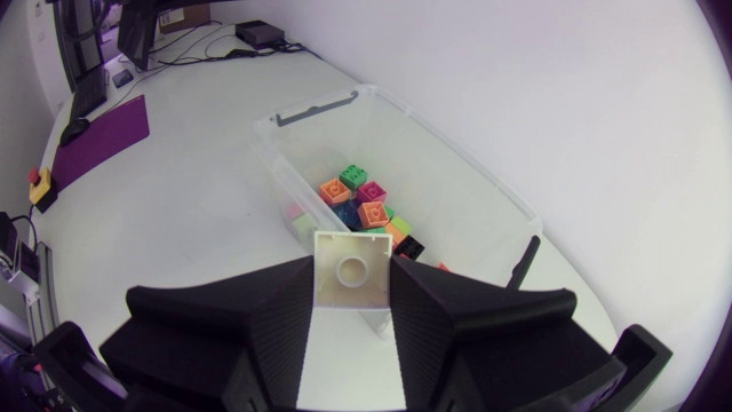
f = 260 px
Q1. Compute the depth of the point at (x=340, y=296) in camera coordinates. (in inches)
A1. 3.9 inches.

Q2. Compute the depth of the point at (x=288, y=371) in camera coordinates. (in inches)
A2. 2.4 inches.

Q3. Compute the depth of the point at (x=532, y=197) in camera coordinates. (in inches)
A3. 18.4 inches.

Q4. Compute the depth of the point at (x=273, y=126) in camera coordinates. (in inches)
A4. 10.4 inches.

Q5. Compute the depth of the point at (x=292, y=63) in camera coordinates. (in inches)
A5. 28.7 inches.

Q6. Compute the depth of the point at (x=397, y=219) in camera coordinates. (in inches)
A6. 14.8 inches.

